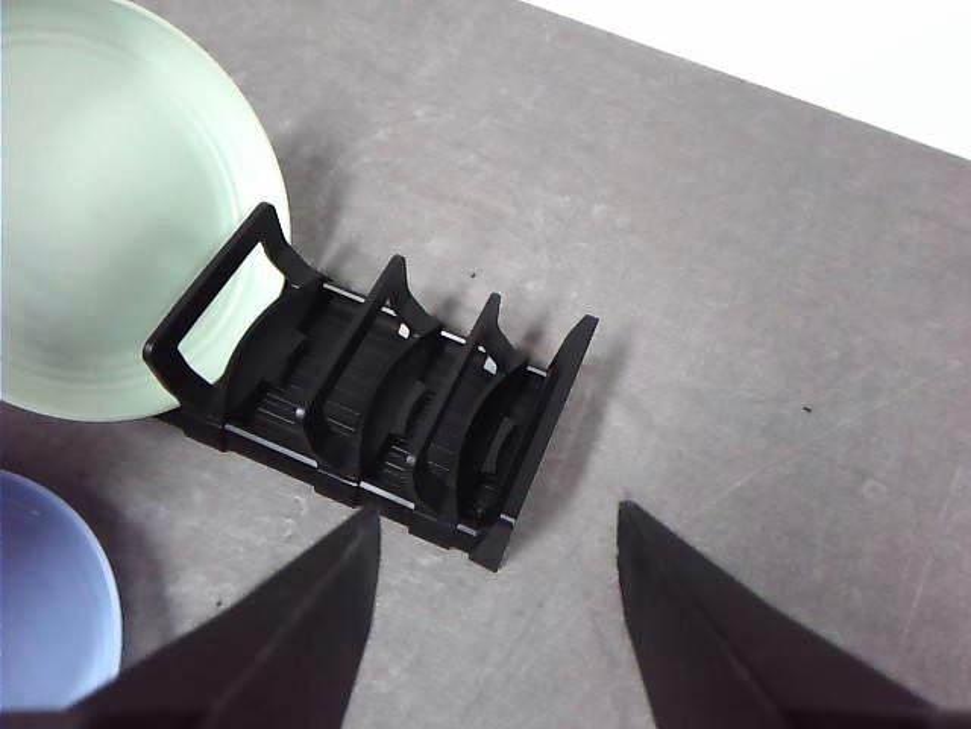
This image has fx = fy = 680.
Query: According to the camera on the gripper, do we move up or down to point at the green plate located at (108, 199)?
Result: Up.
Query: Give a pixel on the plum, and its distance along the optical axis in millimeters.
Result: Not in view.
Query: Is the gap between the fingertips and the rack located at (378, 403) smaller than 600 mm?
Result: Yes.
